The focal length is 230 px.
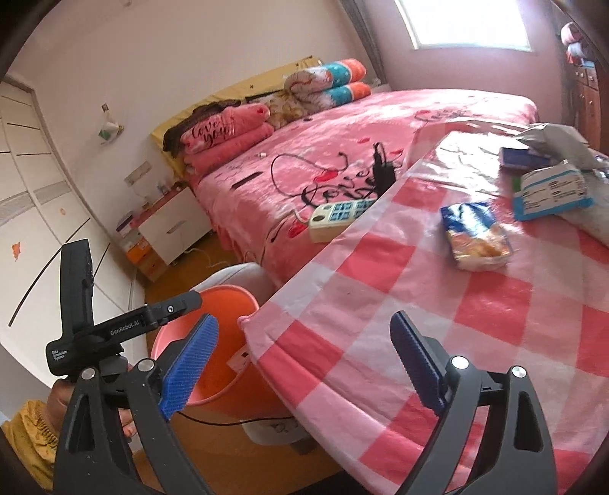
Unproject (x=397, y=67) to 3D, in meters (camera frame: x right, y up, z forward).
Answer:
(1.103, 2.232, 2.030)

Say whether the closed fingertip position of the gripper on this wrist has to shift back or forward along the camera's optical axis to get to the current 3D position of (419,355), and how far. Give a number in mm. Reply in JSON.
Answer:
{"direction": "back", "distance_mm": 50}

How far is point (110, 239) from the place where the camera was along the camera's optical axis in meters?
1.526

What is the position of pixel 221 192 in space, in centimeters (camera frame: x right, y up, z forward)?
(-37.5, 26.4, 96.9)

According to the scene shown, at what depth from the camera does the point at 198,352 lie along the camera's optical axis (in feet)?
0.294

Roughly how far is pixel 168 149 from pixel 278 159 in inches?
38.62

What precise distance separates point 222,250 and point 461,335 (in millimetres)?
1481

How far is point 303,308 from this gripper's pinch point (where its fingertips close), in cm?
7.1

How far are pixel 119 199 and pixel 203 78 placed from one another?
1309 mm

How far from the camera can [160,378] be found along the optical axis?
63mm

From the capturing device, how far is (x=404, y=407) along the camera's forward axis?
11.0cm

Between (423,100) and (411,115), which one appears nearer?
(411,115)

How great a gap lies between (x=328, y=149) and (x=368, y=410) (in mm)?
865

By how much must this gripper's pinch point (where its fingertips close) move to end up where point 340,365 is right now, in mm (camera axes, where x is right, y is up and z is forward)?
(22, -42, 20)

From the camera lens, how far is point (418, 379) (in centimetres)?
7.5

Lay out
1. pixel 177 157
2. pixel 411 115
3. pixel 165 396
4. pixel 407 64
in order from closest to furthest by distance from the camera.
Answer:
pixel 165 396, pixel 411 115, pixel 177 157, pixel 407 64

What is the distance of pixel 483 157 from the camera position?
0.245 meters

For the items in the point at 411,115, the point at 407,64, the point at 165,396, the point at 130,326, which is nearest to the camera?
the point at 165,396

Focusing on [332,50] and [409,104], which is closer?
[409,104]

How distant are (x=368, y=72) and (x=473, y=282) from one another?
3167 millimetres

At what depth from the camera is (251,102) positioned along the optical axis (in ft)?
5.369

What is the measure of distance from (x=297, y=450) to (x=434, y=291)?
2.199ft

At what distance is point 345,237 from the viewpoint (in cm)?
24.2

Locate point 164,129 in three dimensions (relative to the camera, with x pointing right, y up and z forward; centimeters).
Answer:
(-116.9, 101.1, 147.7)

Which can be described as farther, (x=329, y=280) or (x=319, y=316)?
(x=329, y=280)

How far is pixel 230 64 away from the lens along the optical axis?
1.599 metres

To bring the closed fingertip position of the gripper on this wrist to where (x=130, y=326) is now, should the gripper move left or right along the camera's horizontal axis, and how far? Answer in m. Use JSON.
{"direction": "left", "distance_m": 0.137}
